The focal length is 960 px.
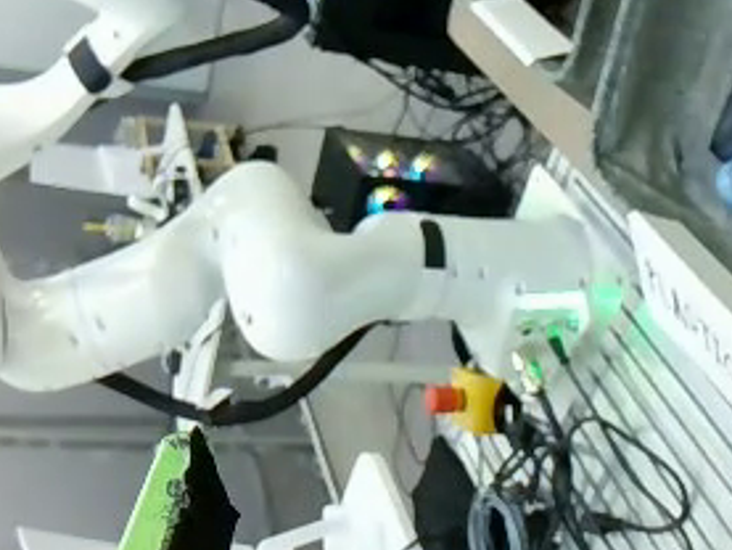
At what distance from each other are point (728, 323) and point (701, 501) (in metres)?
0.39

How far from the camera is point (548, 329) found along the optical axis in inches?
40.73

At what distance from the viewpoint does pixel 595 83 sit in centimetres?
70.1

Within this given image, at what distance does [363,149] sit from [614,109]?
2.08 m

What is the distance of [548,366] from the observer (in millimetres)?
1072

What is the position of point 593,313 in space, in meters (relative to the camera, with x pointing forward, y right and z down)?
(1.013, 0.242, 0.042)

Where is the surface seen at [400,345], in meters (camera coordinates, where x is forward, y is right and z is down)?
(2.907, 0.102, 0.212)

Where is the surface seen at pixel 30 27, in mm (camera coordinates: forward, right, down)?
(5356, -2006, -1426)

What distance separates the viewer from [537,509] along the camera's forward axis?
1083mm

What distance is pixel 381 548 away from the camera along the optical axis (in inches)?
48.74

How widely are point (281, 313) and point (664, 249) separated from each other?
436 millimetres

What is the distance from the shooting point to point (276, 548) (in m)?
1.31

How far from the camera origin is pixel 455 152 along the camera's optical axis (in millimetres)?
2672

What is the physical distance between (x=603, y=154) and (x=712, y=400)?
0.32m

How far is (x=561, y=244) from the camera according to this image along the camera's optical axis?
40.34 inches

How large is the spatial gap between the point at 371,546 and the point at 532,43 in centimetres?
75.7

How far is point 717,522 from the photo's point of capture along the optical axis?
0.83 meters
